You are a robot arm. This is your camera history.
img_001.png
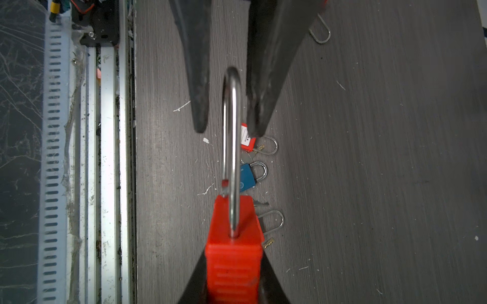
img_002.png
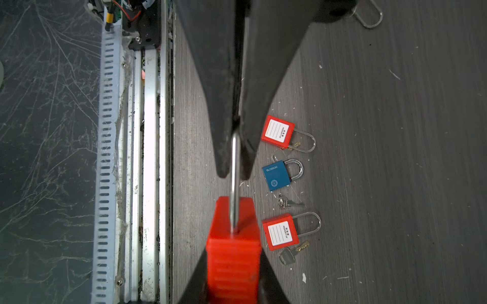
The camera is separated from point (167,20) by 32.8 centimeters.
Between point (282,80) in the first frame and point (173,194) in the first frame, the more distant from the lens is point (173,194) in the first frame.
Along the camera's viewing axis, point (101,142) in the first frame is 27.9 centimeters out.
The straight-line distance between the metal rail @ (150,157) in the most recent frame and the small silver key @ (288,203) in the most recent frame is 24.6 centimeters.
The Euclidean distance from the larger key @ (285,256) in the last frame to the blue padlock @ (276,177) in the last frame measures 11.6 centimeters.
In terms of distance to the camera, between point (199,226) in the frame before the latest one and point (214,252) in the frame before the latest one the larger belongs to point (199,226) in the frame before the latest one.
